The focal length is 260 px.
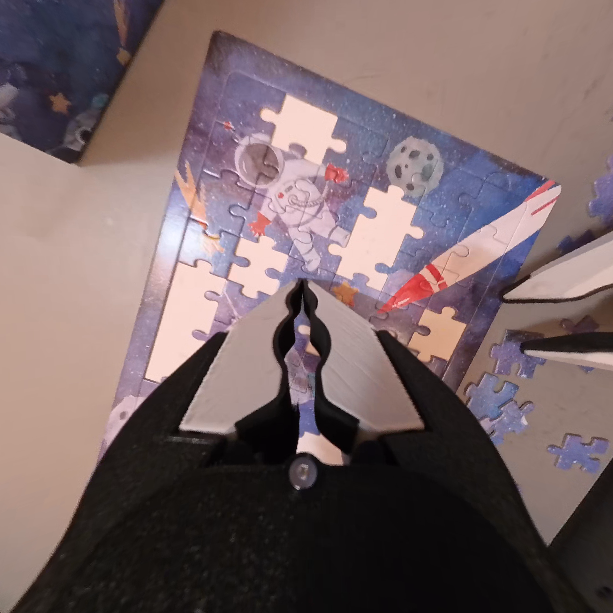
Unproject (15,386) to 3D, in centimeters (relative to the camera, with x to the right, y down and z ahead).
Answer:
(-19.1, 5.2, 16.9)

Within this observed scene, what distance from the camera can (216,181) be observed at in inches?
5.88

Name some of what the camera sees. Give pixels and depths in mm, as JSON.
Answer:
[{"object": "orange star", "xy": [346, 293], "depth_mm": 163}, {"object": "jigsaw puzzle", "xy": [371, 185], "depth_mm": 152}, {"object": "red-tipped rocket", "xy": [441, 265], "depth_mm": 161}]

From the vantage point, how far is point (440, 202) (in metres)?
0.15

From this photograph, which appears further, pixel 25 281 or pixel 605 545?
pixel 605 545

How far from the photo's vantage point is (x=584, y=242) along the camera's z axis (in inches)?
6.28

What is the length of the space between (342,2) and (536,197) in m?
0.15

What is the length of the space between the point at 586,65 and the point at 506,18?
5.2cm

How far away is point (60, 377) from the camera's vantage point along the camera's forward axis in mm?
169

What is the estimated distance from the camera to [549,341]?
13.1 cm

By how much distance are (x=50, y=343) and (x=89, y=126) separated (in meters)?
0.13

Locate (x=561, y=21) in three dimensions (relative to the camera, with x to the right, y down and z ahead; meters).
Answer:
(0.136, -0.152, 0.138)

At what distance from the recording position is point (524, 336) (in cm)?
17.0

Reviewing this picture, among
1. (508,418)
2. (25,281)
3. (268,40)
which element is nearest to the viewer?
(268,40)

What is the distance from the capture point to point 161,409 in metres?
0.07

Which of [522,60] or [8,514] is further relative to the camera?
[8,514]

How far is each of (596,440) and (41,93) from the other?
0.39 m

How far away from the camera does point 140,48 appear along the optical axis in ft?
0.45
